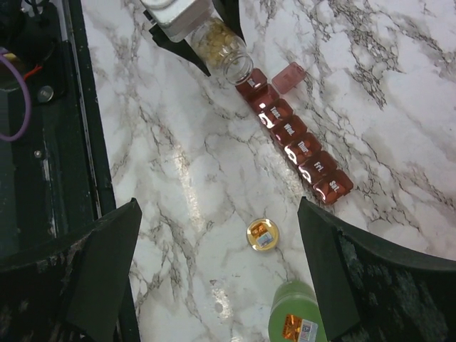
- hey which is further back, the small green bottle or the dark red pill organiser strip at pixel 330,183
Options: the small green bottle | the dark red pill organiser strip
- the dark red pill organiser strip
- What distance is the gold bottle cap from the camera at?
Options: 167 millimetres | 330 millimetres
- 330 millimetres
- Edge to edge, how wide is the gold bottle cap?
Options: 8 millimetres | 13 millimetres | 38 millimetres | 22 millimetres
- 38 millimetres
